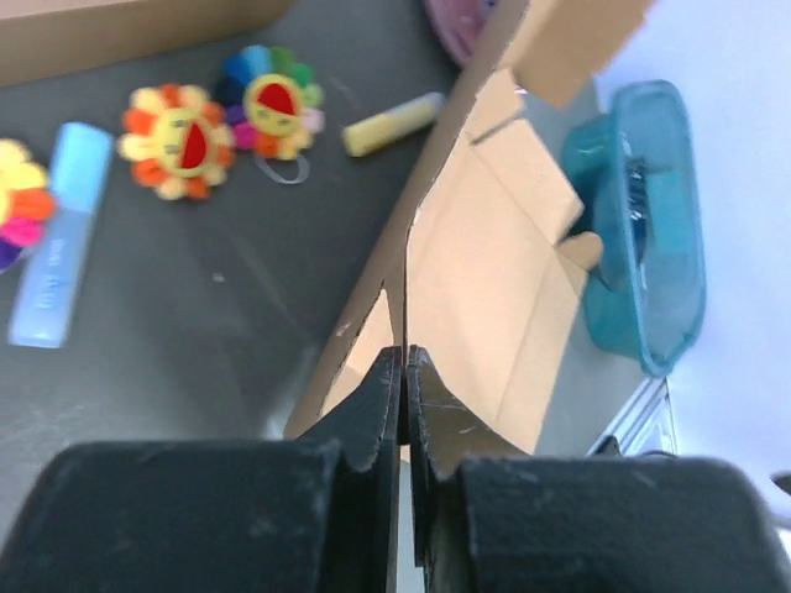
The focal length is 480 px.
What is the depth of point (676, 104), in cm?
64.1
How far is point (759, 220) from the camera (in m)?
0.65
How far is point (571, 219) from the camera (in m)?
0.57
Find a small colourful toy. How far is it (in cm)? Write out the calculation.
Pixel: (177, 142)
Opposite edges: (176, 85), (176, 199)
Span in pixels = 199 − 85 = 114 px
Actual span ≈ 6.6 cm
Depth = focal length × actual span / span in pixels = 480 × 6.6 / 114 = 27.8 cm
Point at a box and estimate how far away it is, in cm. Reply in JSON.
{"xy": [51, 37], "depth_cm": 22.1}
